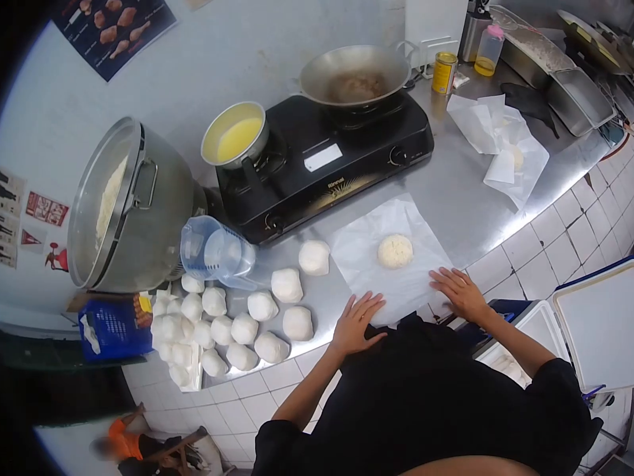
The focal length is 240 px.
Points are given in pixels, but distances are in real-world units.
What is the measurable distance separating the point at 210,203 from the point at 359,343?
2.094ft

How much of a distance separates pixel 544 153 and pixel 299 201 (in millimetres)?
750

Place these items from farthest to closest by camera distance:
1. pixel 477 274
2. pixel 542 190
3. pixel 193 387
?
pixel 477 274, pixel 193 387, pixel 542 190

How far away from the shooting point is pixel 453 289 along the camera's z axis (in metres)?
0.464

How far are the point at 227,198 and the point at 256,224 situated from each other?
111 millimetres

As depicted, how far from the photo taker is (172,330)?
0.621m

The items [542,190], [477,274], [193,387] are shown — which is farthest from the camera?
[477,274]

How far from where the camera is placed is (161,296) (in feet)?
2.427

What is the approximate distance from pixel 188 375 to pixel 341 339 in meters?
0.584

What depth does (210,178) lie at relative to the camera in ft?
2.732

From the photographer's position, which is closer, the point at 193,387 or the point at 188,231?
the point at 188,231

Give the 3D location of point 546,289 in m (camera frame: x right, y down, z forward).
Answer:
(1.401, 0.331, 0.977)

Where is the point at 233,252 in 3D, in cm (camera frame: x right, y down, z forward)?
(-21.2, 3.6, 59.0)

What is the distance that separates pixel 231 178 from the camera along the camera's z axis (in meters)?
0.604

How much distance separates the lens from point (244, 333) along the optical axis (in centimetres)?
59.7

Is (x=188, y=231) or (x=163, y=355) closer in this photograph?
(x=188, y=231)

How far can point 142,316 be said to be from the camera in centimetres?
147.3

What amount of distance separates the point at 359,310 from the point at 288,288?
17.6 cm

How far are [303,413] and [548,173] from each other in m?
0.892

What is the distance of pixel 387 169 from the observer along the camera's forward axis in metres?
0.571

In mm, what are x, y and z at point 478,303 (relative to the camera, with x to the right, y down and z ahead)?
(342, 145, 426)

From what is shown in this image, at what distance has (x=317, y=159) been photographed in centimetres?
56.3

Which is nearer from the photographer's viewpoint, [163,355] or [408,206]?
[408,206]
